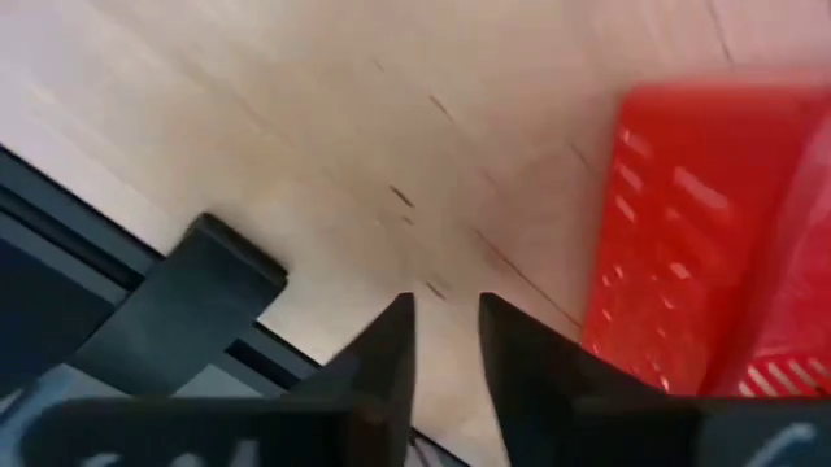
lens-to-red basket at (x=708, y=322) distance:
6.8 centimeters
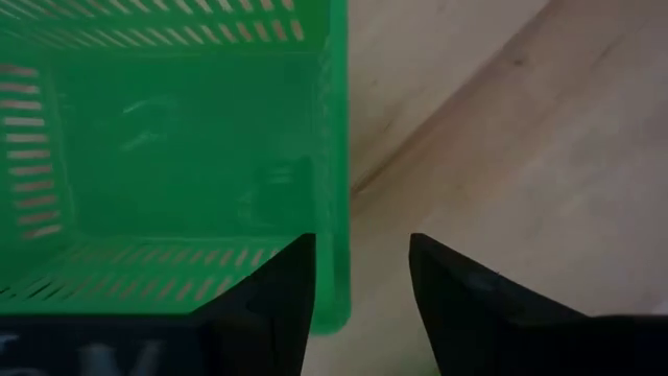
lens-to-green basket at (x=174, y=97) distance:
14.9 centimeters
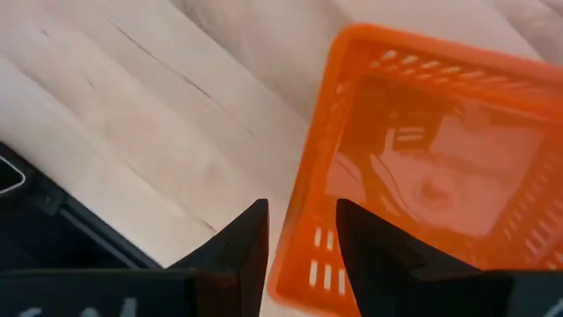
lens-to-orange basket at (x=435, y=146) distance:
14.1 centimeters
